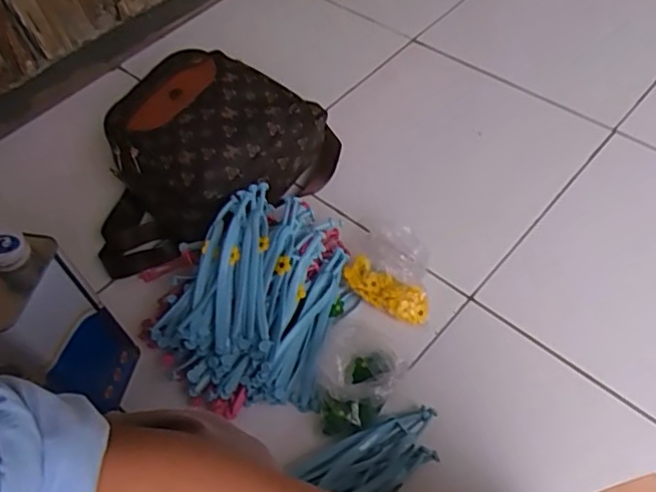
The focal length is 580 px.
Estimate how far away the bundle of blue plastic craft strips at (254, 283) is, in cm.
70.3
